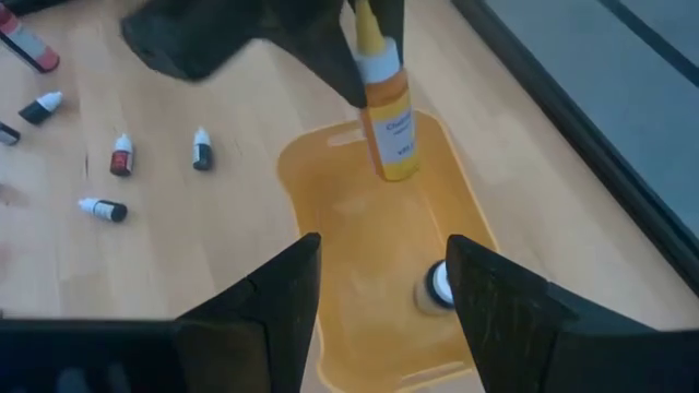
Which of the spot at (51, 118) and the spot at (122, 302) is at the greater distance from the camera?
spot at (51, 118)
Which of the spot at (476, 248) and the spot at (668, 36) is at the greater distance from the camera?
spot at (668, 36)
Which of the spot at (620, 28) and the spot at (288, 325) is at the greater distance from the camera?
spot at (620, 28)
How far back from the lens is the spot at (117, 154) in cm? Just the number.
37.6
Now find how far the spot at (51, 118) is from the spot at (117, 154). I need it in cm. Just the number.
12.9
